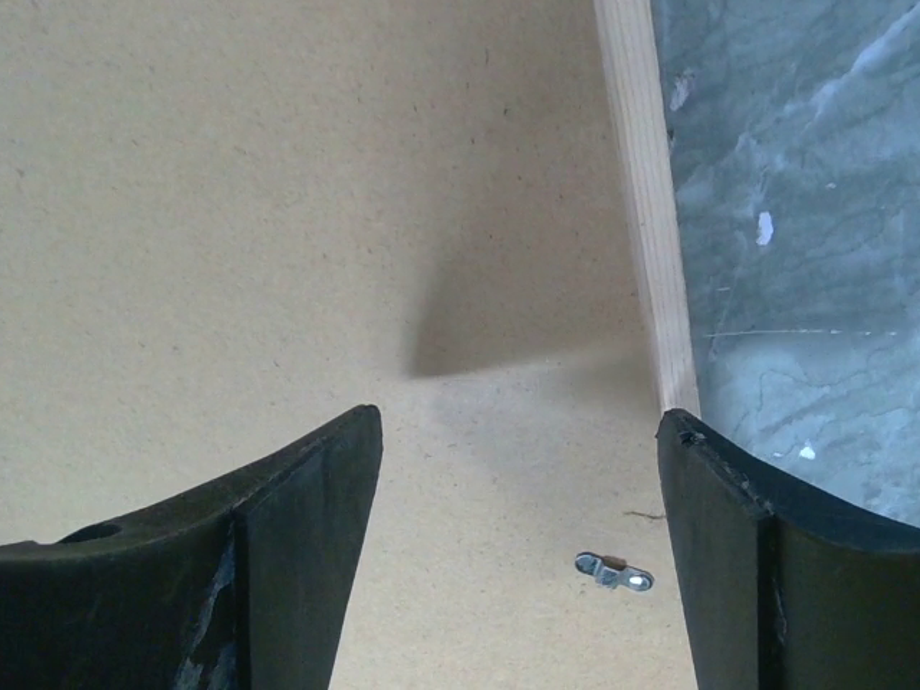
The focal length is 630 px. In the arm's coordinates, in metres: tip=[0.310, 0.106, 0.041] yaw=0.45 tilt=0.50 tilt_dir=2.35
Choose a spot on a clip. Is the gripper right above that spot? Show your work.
Clip: at (613, 574)
Spot straight below the gripper: (543, 364)
Error right in the image ≈ 0.023 m
Error up in the image ≈ -0.077 m
Image right, in the arm's axes = (cos(yaw), sin(yaw)) = (cos(0.45), sin(0.45)) = (0.900, 0.435)
Image up, in the arm's axes = (-sin(yaw), cos(yaw)) = (-0.435, 0.900)
Move = error right × image right + error up × image up = 0.023 × (0.900, 0.435) + (-0.077) × (-0.435, 0.900) = (0.054, -0.059) m
Goal = tip + move = (0.310, 0.106) + (0.054, -0.059) = (0.364, 0.047) m
Length of the move = √(0.054² + (-0.059)²) = 0.080 m
Lined up (within 0.02 m)? 0.080 ≥ 0.02, so no
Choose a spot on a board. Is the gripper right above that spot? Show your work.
Board: at (209, 214)
Spot straight below the gripper: (543, 364)
Error right in the image ≈ -0.096 m
Error up in the image ≈ 0.041 m
Image right, in the arm's axes = (cos(yaw), sin(yaw)) = (cos(0.45), sin(0.45)) = (0.900, 0.435)
Image up, in the arm's axes = (-sin(yaw), cos(yaw)) = (-0.435, 0.900)
Move = error right × image right + error up × image up = -0.096 × (0.900, 0.435) + 0.041 × (-0.435, 0.900) = (-0.104, -0.005) m
Goal = tip + move = (0.310, 0.106) + (-0.104, -0.005) = (0.206, 0.101) m
Length of the move = √((-0.104)² + (-0.005)²) = 0.104 m
Lined up (within 0.02 m)? 0.104 ≥ 0.02, so no
